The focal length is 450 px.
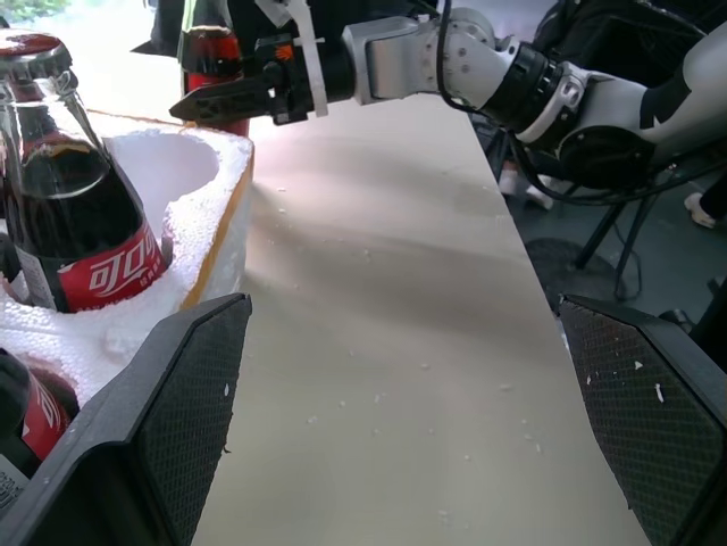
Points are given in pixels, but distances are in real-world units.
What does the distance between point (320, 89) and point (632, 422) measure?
309 mm

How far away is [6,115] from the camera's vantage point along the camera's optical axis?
0.146 meters

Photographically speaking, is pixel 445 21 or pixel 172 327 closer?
pixel 172 327

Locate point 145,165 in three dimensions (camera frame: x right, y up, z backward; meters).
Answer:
(-0.124, 0.062, -0.253)

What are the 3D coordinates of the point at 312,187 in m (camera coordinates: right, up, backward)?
(-0.046, 0.079, -0.406)

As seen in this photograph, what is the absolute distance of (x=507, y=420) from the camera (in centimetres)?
26.0

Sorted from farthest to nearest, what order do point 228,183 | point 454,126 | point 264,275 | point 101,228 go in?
point 454,126 → point 264,275 → point 228,183 → point 101,228

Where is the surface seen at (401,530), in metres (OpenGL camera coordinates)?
(0.017, -0.120, -0.208)

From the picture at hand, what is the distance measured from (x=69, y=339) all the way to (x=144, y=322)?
23 mm

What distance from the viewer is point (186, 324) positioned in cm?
7.7

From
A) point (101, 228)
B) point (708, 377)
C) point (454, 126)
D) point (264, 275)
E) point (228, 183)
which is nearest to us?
point (708, 377)

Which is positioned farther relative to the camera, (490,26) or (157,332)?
(490,26)

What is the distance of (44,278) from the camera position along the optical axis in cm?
16.8

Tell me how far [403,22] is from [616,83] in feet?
0.554

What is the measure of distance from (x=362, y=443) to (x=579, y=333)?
0.172m

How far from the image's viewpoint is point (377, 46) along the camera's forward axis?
322 millimetres

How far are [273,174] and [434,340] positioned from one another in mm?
221

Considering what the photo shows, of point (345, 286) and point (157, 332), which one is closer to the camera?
point (157, 332)

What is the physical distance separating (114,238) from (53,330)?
0.041 m

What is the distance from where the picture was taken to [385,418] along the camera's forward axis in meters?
0.249

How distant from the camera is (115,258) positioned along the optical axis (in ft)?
0.568

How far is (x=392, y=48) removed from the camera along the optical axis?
1.063 ft

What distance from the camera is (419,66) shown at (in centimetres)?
33.6
